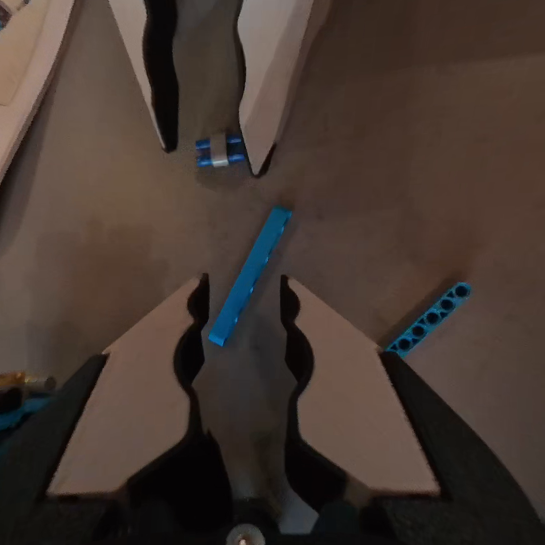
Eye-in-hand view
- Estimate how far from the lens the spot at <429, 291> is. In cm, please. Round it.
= 17
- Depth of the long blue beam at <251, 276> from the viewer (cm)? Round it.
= 17
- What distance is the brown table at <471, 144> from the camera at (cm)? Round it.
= 17
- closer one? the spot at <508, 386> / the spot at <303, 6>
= spot at <303, 6>
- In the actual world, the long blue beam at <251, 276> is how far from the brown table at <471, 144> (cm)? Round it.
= 11
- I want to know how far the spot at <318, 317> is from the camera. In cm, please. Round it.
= 11
